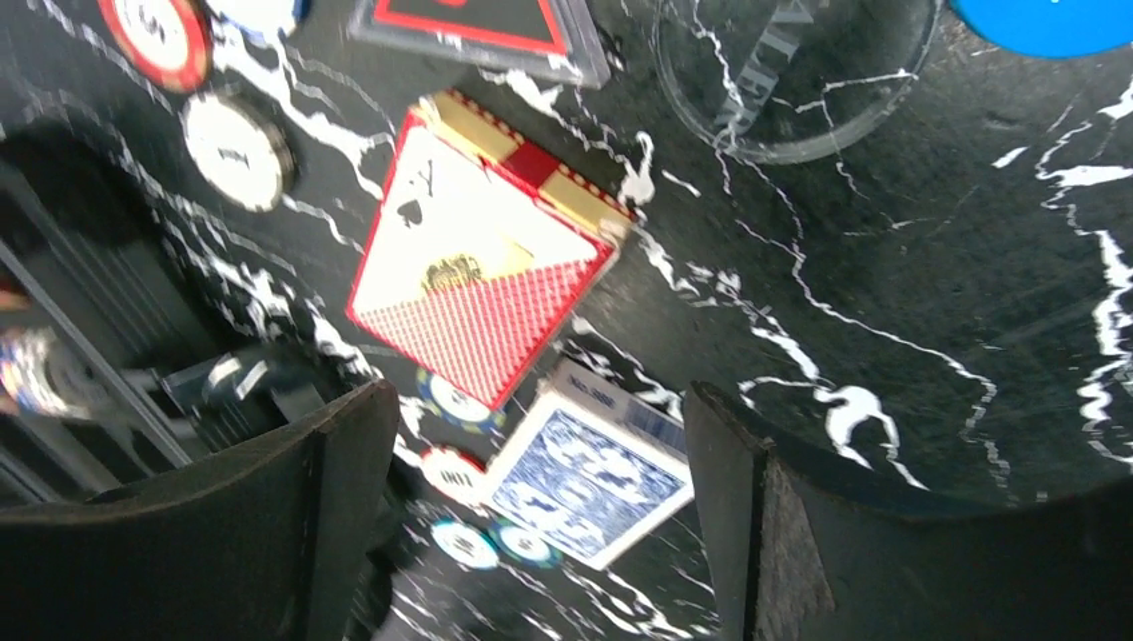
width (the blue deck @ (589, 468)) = 6.7 cm
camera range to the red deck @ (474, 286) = 17.9 cm
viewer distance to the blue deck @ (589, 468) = 21.8 cm
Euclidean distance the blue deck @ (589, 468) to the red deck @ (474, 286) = 8.5 cm
